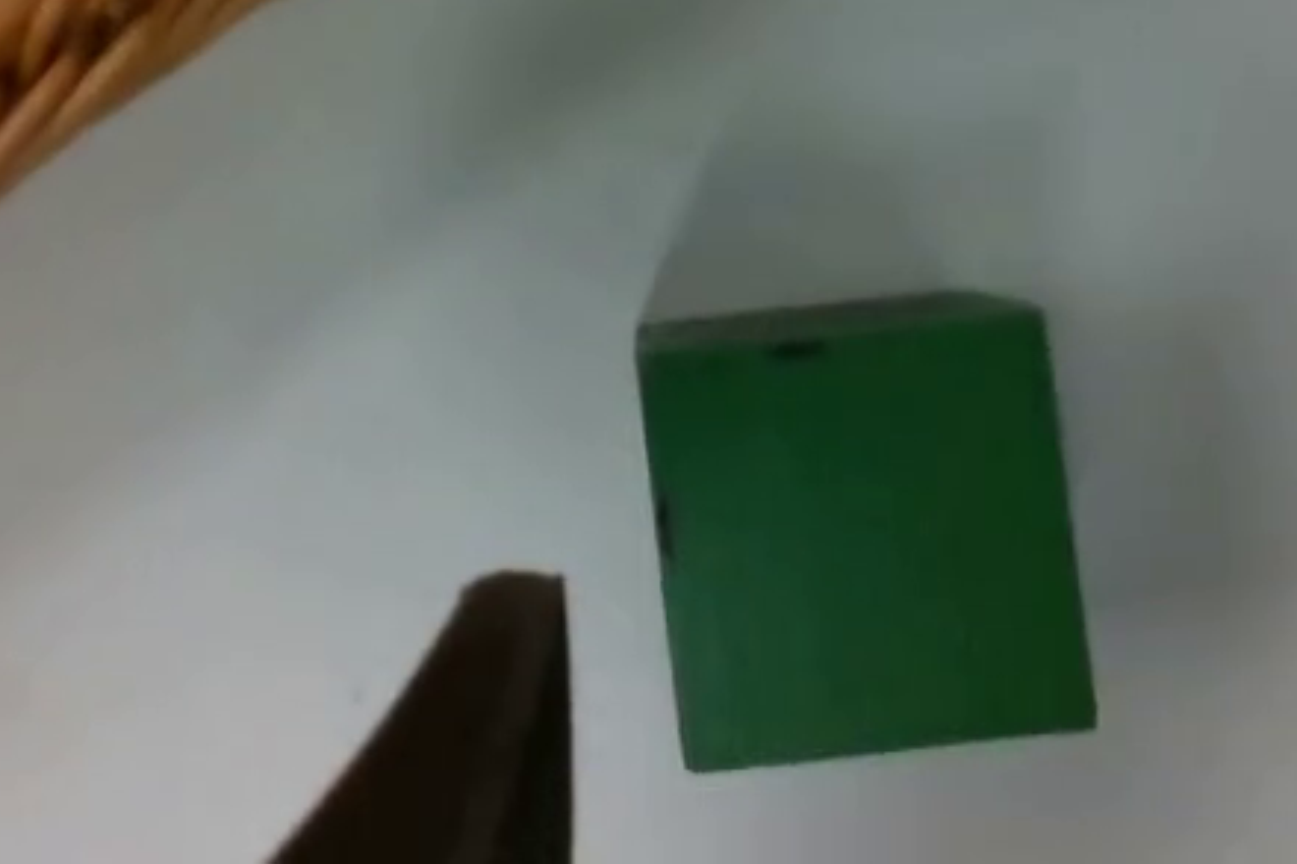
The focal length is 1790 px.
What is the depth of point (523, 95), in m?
0.256
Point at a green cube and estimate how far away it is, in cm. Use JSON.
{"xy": [868, 526], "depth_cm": 20.8}
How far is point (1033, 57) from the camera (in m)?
0.258
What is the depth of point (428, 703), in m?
0.098
